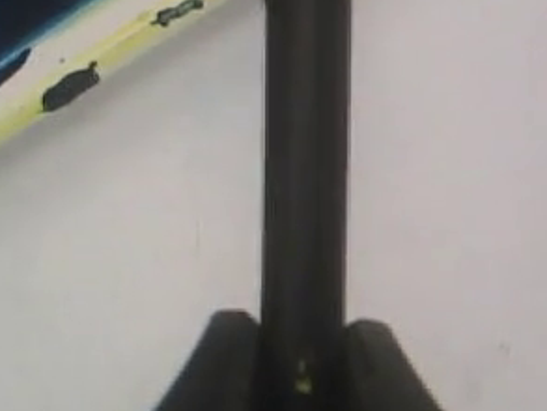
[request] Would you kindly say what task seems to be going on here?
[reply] Gripping or handling an object
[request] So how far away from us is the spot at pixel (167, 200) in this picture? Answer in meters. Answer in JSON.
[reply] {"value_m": 0.243}
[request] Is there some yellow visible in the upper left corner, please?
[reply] Yes, there is some yellow in the upper left corner.
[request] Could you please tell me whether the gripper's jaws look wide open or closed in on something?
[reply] They look closed in on a long dark object between them.
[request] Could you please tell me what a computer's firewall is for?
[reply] Blocking unwanted network traffic
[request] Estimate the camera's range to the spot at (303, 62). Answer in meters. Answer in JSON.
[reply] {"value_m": 0.103}
